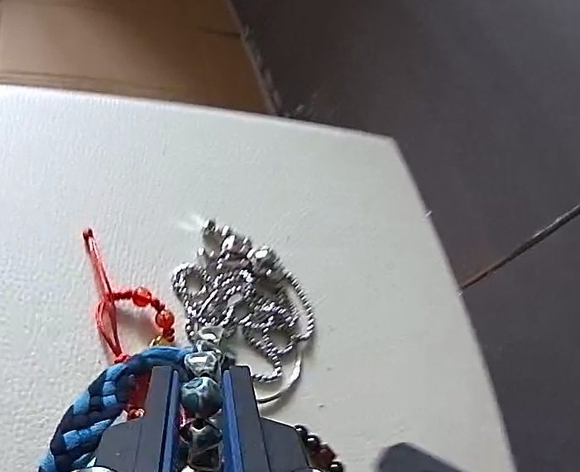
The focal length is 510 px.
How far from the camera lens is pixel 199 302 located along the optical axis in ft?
0.638

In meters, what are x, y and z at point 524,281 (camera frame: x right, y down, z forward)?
(0.292, 0.054, 0.583)

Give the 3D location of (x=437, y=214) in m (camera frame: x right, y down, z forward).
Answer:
(0.208, -0.031, 0.697)

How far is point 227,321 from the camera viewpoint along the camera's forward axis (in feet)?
0.641

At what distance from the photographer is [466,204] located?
2.165 ft

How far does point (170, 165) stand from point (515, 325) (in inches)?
20.43

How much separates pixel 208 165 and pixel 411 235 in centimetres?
12.6

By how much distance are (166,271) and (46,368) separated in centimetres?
6.2

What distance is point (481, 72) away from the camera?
63.2 centimetres

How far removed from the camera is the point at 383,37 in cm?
77.6

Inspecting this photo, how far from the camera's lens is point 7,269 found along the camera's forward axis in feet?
0.521

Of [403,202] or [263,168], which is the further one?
[403,202]

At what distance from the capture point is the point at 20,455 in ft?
0.430

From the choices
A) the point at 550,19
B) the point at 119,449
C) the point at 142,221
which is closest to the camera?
the point at 119,449

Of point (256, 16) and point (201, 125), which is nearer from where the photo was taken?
point (201, 125)

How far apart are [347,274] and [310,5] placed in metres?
0.817

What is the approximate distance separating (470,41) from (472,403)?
1.814 feet

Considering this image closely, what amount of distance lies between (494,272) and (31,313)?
58.4 centimetres

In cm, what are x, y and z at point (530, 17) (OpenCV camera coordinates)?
(32.2, -27.6, 56.4)

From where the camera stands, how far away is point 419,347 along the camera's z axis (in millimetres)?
249

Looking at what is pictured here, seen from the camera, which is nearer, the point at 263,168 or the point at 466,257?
the point at 263,168

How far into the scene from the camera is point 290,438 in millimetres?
96

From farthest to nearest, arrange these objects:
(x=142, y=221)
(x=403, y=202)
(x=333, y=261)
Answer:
(x=403, y=202) → (x=333, y=261) → (x=142, y=221)
